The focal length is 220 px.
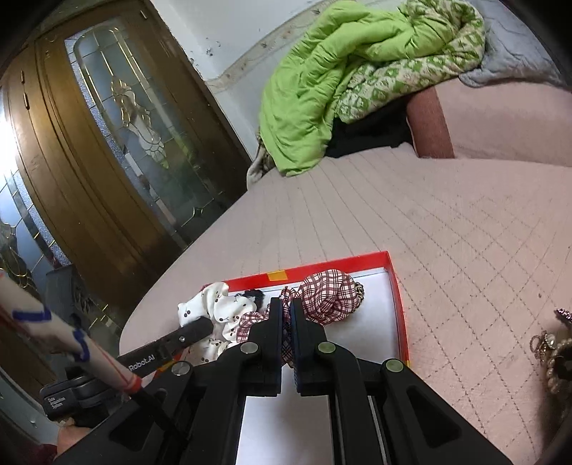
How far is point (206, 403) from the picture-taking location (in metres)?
0.047

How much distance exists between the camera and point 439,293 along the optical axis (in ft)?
0.560

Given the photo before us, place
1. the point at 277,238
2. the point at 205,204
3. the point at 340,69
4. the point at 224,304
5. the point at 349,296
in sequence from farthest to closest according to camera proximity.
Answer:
the point at 205,204 > the point at 340,69 > the point at 277,238 > the point at 224,304 > the point at 349,296

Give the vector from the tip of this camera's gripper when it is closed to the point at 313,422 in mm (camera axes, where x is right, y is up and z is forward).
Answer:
(24, -102, 2)

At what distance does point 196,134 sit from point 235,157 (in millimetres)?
242

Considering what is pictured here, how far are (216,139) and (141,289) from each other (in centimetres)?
78.4

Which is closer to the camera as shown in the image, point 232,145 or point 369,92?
point 369,92

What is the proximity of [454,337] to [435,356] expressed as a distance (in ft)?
0.080

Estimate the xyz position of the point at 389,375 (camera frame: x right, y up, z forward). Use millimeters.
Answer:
(36, -43, 58)

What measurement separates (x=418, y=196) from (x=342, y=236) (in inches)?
5.89

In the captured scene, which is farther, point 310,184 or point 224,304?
point 310,184

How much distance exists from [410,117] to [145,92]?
105.7 cm

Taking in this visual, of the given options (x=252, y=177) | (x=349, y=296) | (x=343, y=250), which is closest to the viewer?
(x=349, y=296)

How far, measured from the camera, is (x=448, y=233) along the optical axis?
21.6 cm

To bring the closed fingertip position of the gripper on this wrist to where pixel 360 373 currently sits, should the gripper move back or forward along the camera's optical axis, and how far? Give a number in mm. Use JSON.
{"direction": "back", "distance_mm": 69}

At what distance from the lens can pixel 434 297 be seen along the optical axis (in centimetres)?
17.1

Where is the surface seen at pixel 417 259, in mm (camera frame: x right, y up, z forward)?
(155, -14, 216)

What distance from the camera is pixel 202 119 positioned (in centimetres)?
89.5

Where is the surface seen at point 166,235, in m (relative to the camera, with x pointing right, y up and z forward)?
(-0.495, 0.050, 0.849)

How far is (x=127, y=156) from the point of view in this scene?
68.8 centimetres

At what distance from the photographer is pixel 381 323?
0.576 feet

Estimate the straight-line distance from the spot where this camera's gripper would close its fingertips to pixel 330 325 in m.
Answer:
0.094

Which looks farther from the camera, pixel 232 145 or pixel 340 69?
pixel 232 145

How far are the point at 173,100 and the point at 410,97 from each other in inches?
38.49

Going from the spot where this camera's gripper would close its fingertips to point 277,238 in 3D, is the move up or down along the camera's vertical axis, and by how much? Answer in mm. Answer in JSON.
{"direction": "up", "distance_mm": 52}

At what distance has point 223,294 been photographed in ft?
0.636

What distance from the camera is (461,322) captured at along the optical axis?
136 millimetres
